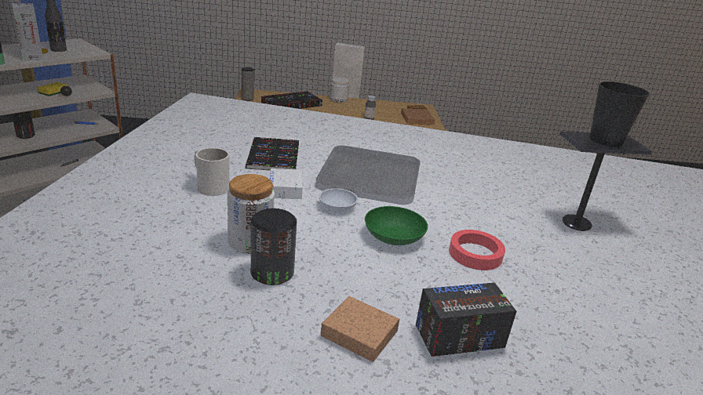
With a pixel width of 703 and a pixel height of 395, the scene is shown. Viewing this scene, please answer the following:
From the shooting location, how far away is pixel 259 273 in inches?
34.58

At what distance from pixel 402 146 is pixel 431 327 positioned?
77.5cm

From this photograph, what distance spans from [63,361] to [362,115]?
170.6 centimetres

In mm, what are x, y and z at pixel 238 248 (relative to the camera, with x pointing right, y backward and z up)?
(-202, -953, -92)

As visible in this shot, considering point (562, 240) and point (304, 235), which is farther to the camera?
point (562, 240)

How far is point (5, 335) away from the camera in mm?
737

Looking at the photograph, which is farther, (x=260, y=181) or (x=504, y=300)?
(x=260, y=181)

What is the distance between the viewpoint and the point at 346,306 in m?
0.820

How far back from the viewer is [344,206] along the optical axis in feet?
3.604

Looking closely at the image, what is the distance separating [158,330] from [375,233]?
417 millimetres

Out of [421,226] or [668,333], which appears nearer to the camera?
[668,333]

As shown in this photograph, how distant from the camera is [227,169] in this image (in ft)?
3.699

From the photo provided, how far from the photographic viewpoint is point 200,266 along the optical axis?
3.002 ft

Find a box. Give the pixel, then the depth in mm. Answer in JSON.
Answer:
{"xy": [286, 183], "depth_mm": 1150}

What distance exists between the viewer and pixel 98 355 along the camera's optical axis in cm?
72.3

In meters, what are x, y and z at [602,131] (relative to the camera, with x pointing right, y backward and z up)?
(0.494, -1.052, 0.130)

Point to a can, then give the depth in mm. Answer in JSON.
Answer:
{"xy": [273, 246], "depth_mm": 848}

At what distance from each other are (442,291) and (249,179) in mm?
386

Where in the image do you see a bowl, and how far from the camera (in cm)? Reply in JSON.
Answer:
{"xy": [338, 199], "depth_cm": 116.2}

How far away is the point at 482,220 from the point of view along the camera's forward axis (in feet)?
3.780
